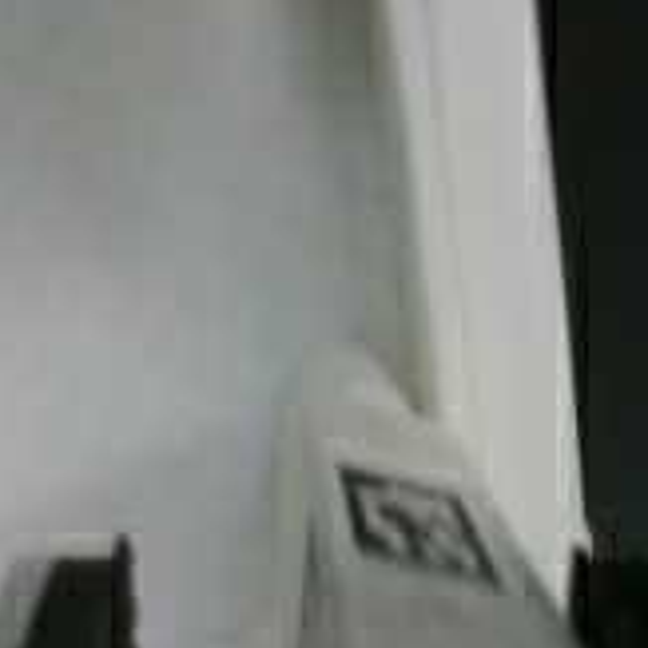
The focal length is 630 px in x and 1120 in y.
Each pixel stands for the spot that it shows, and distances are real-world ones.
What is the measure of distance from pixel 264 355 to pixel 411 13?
5.8 cm

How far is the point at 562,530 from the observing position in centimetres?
13.4

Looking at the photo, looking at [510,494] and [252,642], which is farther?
[252,642]

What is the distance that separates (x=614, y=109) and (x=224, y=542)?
0.112 metres

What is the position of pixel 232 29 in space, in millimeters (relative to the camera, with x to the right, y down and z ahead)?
(-21, -37, 139)

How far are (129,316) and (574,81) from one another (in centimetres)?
11.0

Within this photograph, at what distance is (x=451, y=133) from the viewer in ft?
0.398

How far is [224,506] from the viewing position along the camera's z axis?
153 mm

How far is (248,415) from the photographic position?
0.151 m

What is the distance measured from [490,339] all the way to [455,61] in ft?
0.106

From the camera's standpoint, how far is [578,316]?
0.522ft

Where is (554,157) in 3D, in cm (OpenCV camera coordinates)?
(5.6, -2.3, 15.3)

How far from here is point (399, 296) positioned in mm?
151

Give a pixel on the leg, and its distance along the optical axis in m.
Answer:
(407,518), 0.099 m

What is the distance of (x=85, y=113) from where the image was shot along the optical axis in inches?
5.42

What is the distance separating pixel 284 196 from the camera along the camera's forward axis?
145 millimetres
